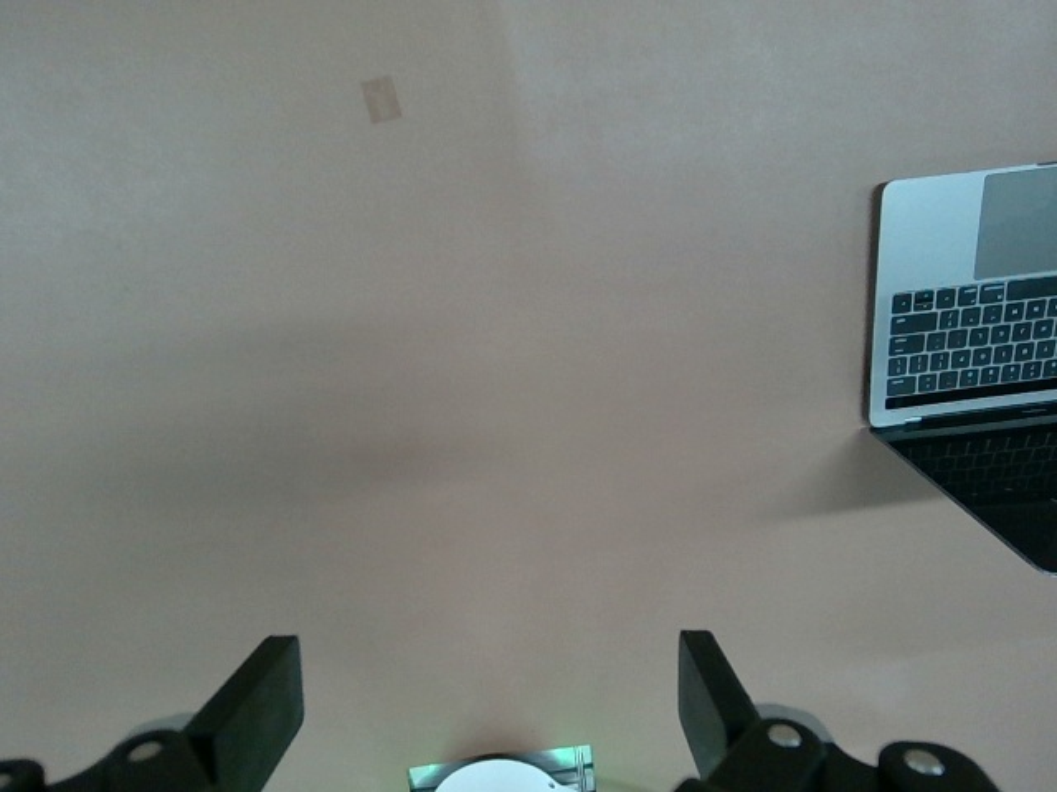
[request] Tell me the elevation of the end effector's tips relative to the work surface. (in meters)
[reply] 0.383m
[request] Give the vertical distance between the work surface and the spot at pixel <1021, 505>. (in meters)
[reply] 0.134m
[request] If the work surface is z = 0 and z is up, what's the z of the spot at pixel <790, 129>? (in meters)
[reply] 0.000m
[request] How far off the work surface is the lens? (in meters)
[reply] 0.520m
